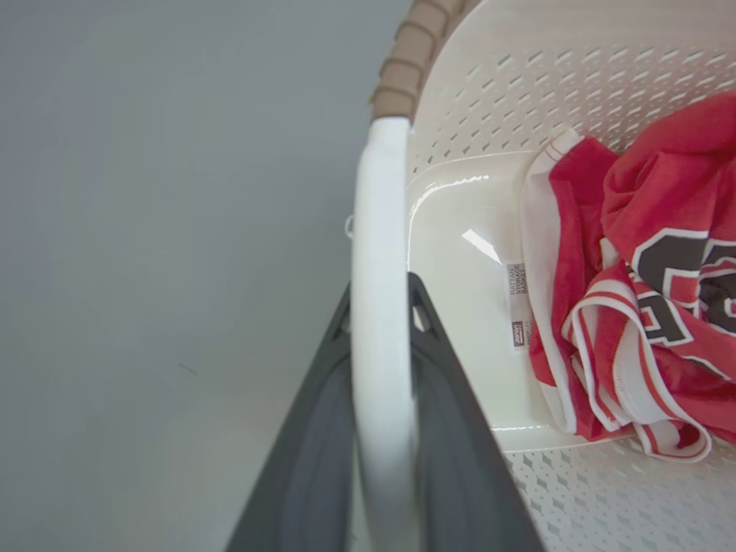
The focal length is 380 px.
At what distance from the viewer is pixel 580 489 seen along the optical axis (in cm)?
19.2

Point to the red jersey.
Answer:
(711,269)

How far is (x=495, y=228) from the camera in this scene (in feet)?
0.727

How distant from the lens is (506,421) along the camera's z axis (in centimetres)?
22.2

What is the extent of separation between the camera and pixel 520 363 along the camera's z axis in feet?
0.727
